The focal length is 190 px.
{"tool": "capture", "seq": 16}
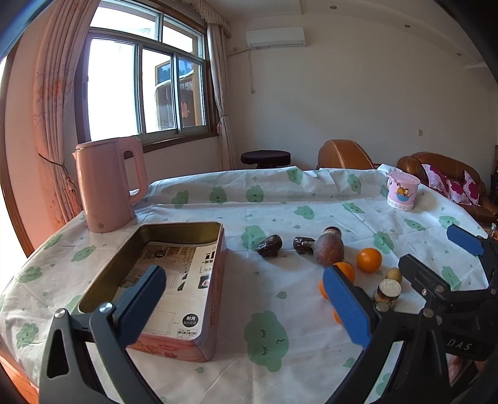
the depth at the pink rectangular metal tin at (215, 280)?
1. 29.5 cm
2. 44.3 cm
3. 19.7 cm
3.
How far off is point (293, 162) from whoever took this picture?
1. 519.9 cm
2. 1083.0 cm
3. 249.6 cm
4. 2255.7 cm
3.
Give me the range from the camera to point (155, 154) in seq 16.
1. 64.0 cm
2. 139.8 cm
2.
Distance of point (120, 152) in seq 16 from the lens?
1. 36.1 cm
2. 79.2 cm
1.
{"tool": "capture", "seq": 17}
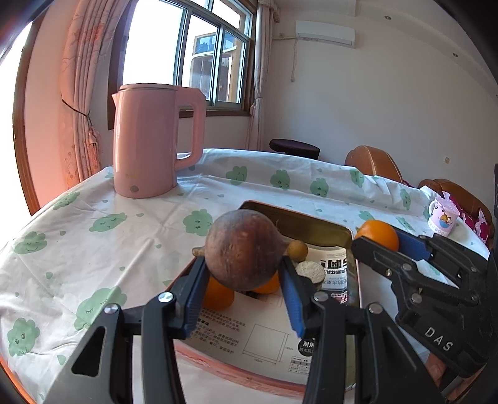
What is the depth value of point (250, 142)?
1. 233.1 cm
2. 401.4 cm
1.
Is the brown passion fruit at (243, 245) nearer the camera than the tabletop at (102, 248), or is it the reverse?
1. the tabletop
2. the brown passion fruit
2.
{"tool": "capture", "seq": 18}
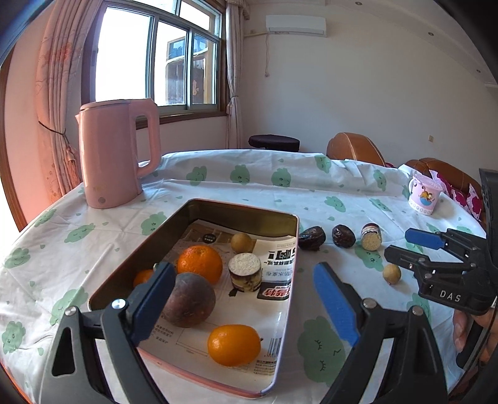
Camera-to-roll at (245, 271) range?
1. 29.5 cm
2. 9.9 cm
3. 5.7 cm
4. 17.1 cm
4.
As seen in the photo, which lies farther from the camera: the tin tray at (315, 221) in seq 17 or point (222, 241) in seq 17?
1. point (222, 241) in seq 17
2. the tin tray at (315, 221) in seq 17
2.
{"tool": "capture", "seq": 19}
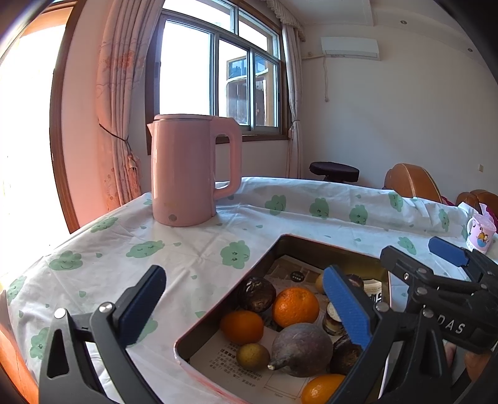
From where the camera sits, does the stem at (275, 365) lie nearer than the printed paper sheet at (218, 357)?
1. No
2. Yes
2.
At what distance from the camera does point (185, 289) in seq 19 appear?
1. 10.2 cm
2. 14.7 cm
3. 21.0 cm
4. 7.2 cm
3.
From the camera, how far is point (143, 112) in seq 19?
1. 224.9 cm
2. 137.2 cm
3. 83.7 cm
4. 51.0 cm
3.
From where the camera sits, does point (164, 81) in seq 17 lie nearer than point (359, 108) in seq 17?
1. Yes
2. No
1.
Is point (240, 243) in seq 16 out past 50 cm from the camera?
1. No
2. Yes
1.
